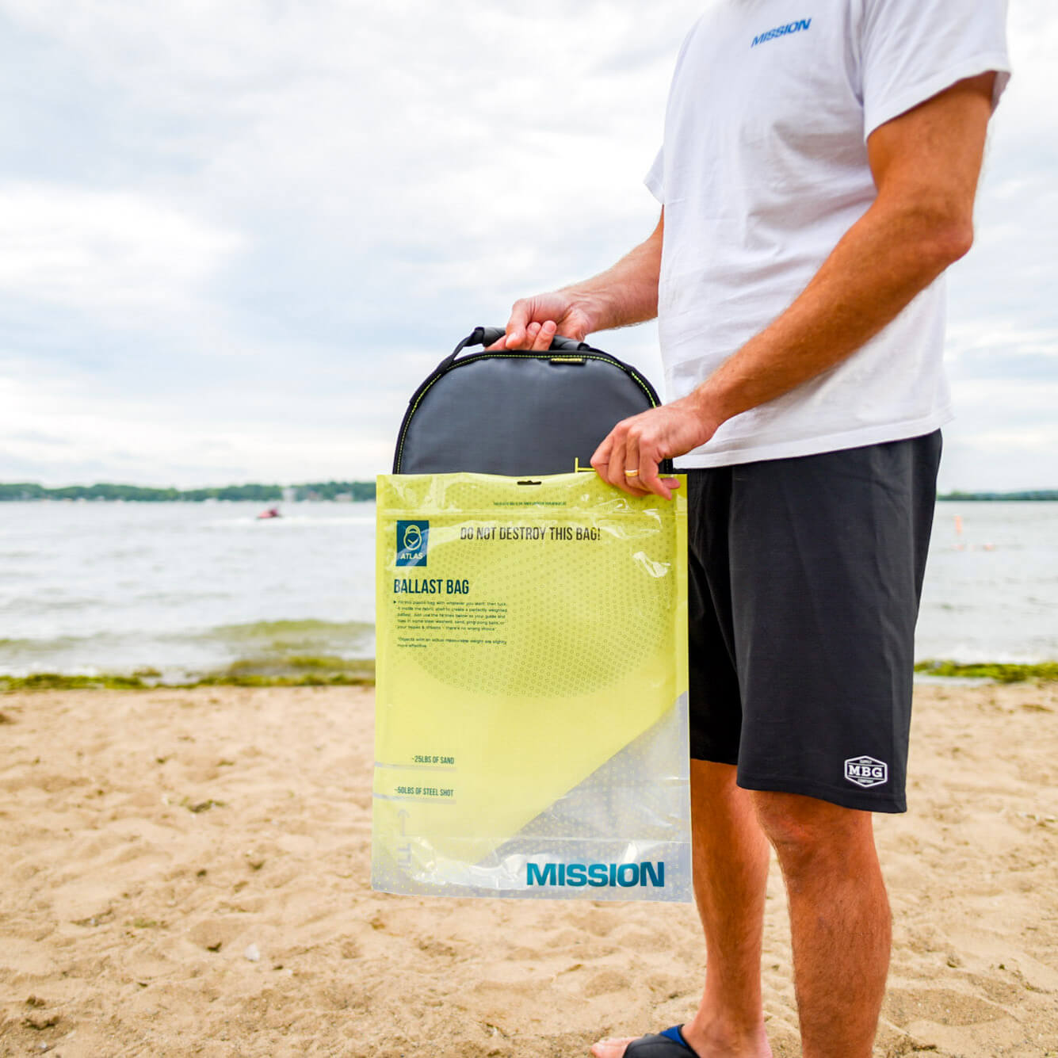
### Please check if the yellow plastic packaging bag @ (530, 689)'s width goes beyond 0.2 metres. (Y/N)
Y.

